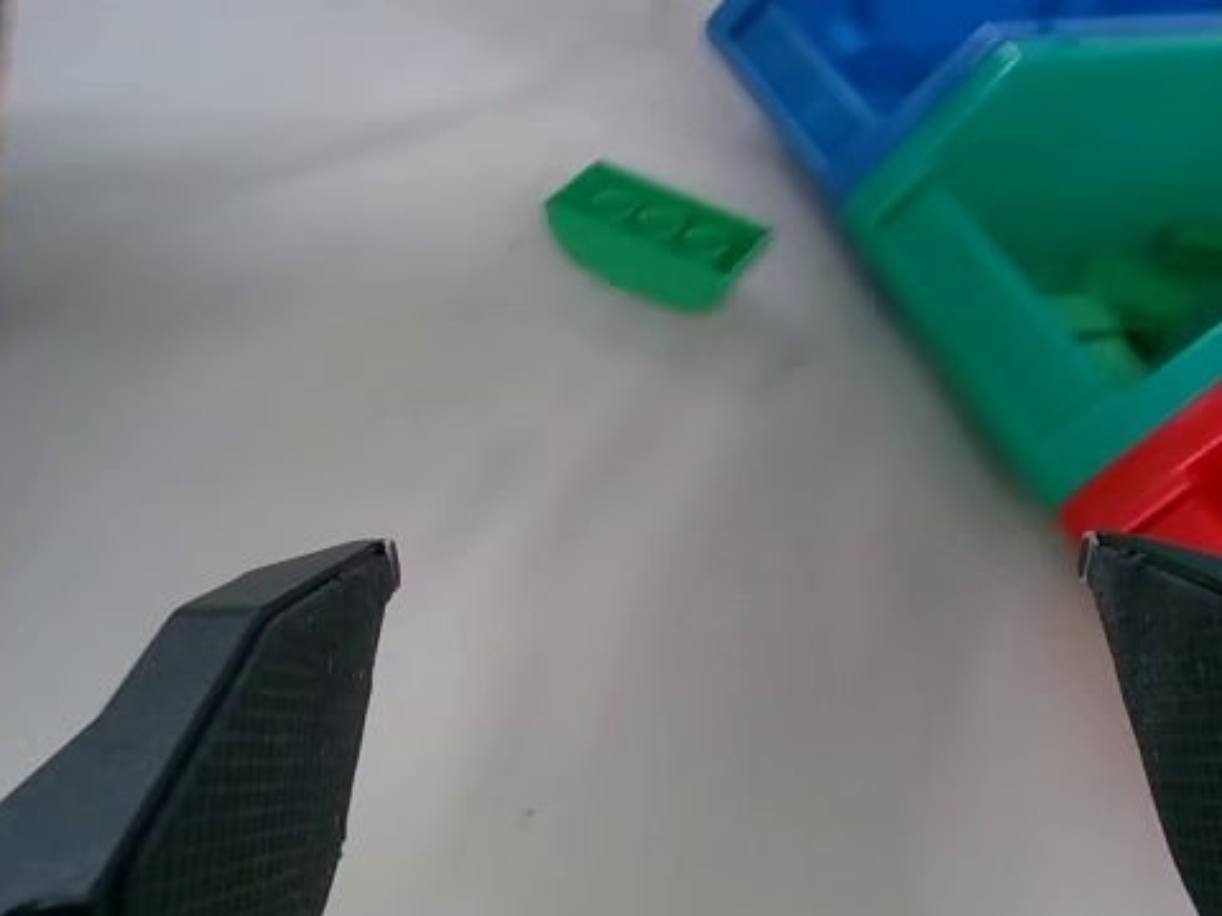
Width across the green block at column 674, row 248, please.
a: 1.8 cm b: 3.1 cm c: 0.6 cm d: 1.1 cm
b
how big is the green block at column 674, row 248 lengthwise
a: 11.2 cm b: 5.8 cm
b
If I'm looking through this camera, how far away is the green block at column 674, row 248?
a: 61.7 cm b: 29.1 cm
b
